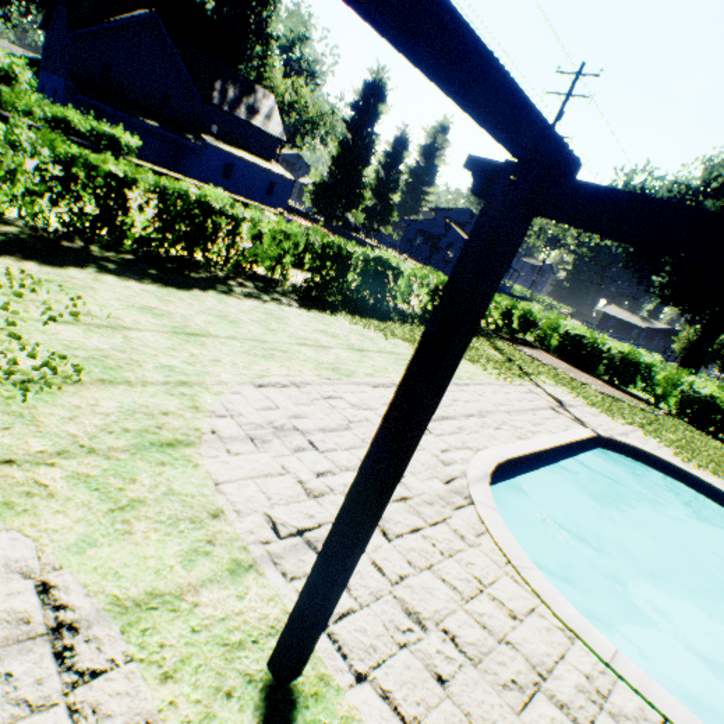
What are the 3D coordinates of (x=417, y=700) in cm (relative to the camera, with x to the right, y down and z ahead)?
(35, 217, 291)

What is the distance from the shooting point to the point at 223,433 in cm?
476

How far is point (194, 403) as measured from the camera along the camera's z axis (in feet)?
16.6

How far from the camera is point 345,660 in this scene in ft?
9.68

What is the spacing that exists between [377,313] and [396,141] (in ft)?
177

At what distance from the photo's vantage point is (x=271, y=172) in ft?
145

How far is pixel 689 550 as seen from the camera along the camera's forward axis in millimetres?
11738

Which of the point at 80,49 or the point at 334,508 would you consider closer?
the point at 334,508

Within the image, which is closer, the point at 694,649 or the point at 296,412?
the point at 296,412

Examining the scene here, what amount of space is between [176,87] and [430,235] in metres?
36.0

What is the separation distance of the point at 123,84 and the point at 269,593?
1824 inches

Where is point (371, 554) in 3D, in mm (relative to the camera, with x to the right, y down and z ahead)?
(81, 1706, 3989)

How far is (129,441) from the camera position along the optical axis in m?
4.02

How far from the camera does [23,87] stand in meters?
20.0

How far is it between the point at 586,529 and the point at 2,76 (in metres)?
29.1

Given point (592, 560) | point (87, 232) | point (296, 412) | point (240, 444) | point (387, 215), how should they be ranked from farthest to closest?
1. point (387, 215)
2. point (592, 560)
3. point (87, 232)
4. point (296, 412)
5. point (240, 444)

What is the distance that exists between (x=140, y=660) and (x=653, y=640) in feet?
36.0

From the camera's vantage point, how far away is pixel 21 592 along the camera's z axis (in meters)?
2.48

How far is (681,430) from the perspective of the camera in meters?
17.1

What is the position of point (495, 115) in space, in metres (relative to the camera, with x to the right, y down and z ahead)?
(0.45, -0.84, 1.52)

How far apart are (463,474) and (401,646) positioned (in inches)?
127

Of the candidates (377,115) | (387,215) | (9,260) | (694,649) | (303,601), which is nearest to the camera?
(303,601)

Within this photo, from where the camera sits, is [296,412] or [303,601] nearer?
[303,601]
